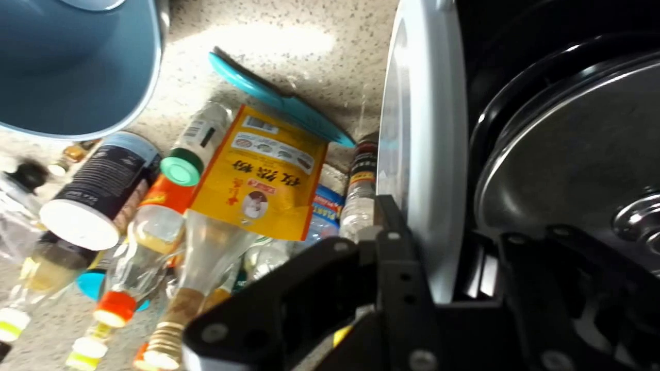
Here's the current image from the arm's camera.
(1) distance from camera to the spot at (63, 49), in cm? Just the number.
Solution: 41.0
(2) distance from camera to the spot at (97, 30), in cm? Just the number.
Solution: 40.8
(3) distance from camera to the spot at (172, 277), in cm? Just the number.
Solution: 50.1
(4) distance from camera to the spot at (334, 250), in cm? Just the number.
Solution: 11.8
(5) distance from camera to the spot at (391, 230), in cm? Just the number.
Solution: 13.5
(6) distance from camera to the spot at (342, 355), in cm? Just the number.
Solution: 8.2
